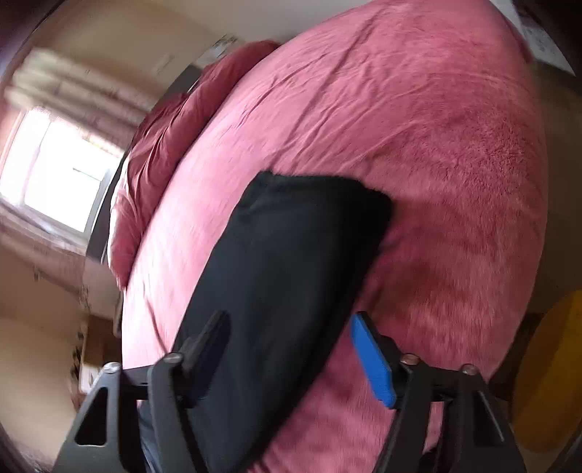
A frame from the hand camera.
**Question:** Roughly how much farther back than pixel (349,119) is pixel (136,134) in centimeters? Roughly is fine.
**Answer:** 111

**Question:** What's the camera's distance to pixel (480,235) in centimeters? Roughly is fine.
**Answer:** 9

**Question:** Tell me the distance from the viewpoint to pixel (304,63). Use centimeters. Roughly is fine.
**Answer:** 37

**Question:** Estimate the real-world distance between pixel (480,235) and pixel (136,134). Use centimeters. Roughly is fine.
**Answer:** 205

**Question:** What's the depth of pixel (160,117) in this frame in centimeters? Roughly is fine.
**Answer:** 127

**Question:** Need depth of pixel (168,161) from the camera. Use centimeters. Roughly is fine.
**Answer:** 96

**Question:** Please compute the straight-line distance between pixel (411,332) and pixel (349,119). Use centimeters. Roughly is fine.
**Answer:** 21

**Question:** is pixel (411,332) closer than 20 centimetres to the camera
**Answer:** yep

